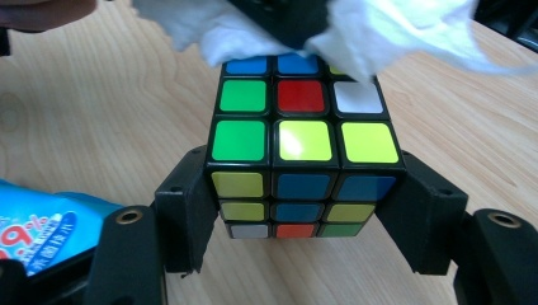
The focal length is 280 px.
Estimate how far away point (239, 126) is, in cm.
7.2
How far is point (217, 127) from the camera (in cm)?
7.2
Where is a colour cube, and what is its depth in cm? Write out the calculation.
Location: (305, 165)
Edge pixels: (208, 146), (397, 144)
Size in the image = √((397 - 208)² + (146 - 144)²) = 189 px
True size ≈ 4.9 cm
Depth = focal length · true size / size in the image = 280 · 4.9 / 189 = 7.3 cm
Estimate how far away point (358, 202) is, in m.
0.081
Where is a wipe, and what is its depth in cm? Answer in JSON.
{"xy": [380, 29], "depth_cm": 7.6}
